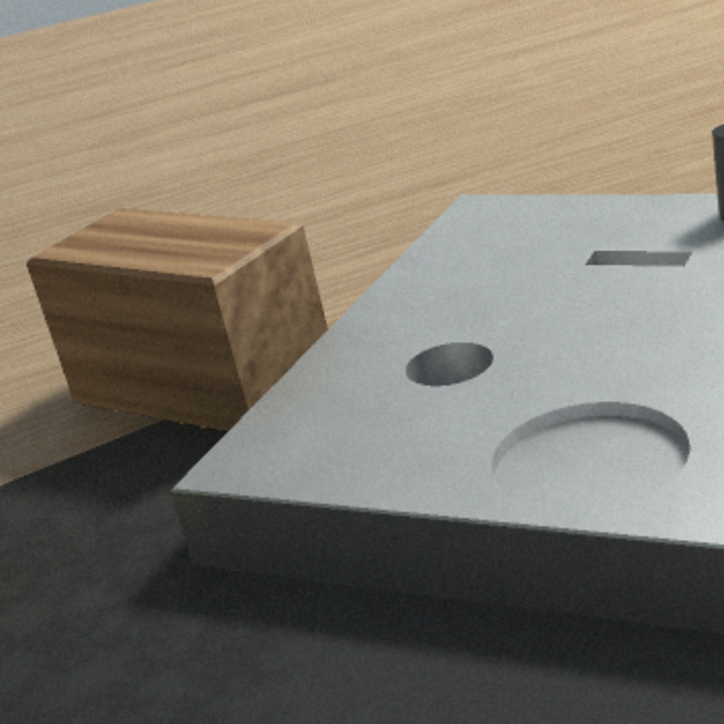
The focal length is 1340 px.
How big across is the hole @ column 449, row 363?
approximately 1.9 centimetres
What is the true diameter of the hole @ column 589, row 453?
approximately 3.6 centimetres
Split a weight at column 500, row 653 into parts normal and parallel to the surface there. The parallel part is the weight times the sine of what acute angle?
approximately 0 deg
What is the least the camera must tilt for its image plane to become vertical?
approximately 27 deg
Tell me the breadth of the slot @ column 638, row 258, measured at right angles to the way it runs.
approximately 0.8 centimetres
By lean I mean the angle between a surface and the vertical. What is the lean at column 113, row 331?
approximately 0 deg
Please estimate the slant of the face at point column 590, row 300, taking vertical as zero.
approximately 90 deg
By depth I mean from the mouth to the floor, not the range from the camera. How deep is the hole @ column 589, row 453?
approximately 0.3 centimetres
